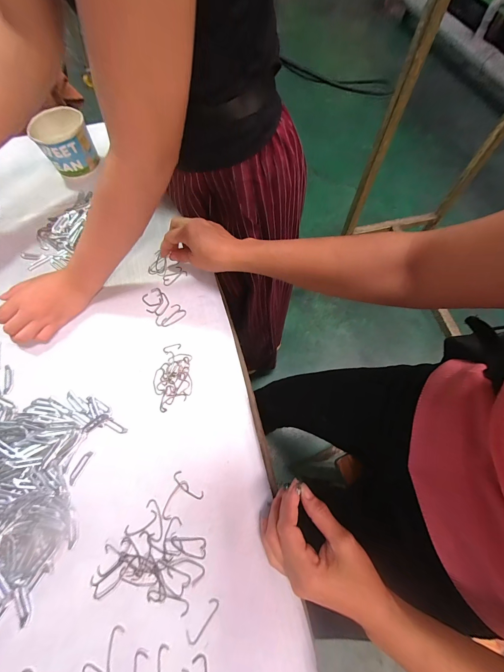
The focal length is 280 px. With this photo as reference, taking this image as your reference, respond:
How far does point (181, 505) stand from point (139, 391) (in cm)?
14.4

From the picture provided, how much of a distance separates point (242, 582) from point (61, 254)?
0.509m

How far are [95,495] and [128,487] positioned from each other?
37mm

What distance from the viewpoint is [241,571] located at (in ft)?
0.936

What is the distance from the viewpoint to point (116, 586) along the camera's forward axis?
11.10 inches

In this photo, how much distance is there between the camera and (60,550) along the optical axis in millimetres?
297

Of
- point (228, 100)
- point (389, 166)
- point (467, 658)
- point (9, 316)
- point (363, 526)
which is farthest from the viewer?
point (389, 166)

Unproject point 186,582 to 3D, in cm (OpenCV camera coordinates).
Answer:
(-6.6, 24.8, 28.3)

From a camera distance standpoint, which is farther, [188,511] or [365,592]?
[188,511]

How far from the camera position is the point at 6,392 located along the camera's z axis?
1.206 feet

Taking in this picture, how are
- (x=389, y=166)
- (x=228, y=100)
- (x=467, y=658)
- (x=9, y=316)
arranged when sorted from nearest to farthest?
(x=467, y=658) → (x=228, y=100) → (x=9, y=316) → (x=389, y=166)

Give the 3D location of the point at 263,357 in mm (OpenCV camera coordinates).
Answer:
(37, 66, 906)

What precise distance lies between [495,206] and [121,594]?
2168 millimetres

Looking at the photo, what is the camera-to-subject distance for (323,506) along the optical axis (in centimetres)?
28.1

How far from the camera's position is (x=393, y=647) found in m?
0.237

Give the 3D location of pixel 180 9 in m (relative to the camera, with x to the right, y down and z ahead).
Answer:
(-0.051, -0.231, 0.202)

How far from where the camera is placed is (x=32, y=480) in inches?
12.48

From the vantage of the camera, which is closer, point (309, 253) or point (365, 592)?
point (365, 592)

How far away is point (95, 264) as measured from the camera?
0.368 m

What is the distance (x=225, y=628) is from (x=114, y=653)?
0.106m

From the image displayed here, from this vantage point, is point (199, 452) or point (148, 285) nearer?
point (199, 452)

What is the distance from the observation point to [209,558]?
0.293m

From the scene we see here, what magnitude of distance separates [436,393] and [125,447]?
1.247 feet
